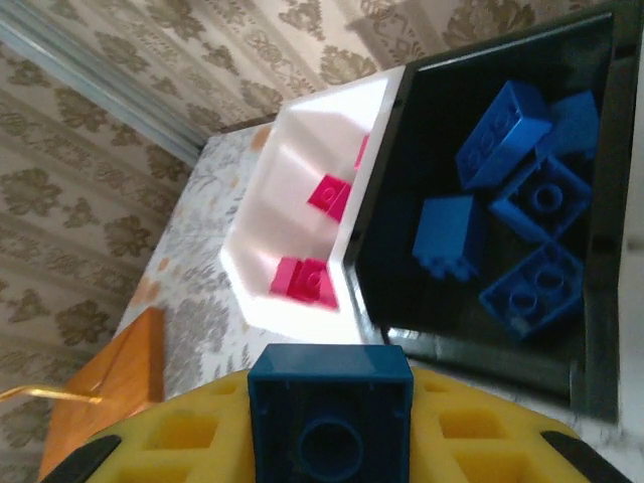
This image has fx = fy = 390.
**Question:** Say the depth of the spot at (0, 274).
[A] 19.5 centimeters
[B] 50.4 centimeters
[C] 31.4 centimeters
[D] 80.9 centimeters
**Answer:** B

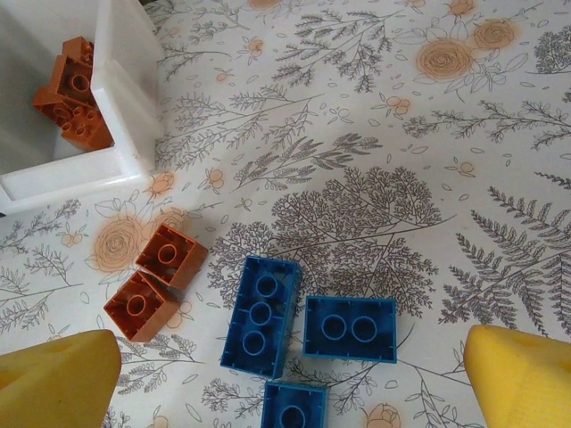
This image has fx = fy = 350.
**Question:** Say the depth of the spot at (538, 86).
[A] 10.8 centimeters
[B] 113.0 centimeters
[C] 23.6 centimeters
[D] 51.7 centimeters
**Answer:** C

